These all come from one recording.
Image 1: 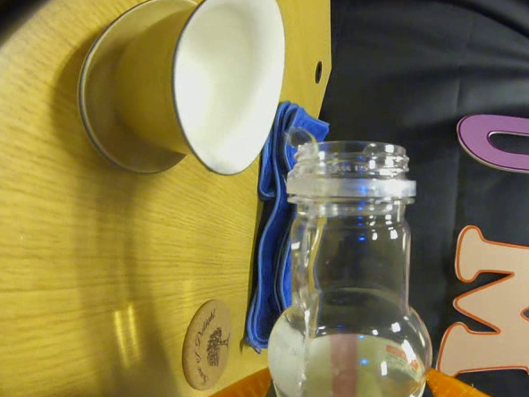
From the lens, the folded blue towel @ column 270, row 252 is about 34 centimeters away.
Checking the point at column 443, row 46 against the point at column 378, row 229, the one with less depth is the point at column 378, row 229.
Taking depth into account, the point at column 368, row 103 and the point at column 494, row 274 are 52 centimeters apart.
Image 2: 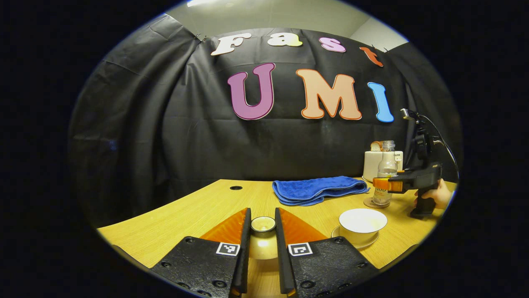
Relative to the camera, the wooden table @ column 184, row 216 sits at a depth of 24 centimeters.
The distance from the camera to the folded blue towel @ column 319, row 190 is 38 centimeters.
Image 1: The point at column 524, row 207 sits 43 centimeters from the camera.
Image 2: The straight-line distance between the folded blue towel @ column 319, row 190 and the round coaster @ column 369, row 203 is 18 centimeters.
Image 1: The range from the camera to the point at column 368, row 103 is 62 centimeters.
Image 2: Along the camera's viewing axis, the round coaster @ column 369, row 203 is 27 centimeters out.
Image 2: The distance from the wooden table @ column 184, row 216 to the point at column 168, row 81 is 70 centimeters.
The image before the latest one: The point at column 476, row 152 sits 49 centimeters from the camera.
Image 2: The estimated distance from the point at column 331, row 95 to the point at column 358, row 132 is 26 centimeters.
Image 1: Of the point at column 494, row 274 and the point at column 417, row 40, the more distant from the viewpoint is the point at column 417, row 40.
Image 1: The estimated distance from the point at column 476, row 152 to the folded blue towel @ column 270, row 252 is 50 centimeters.
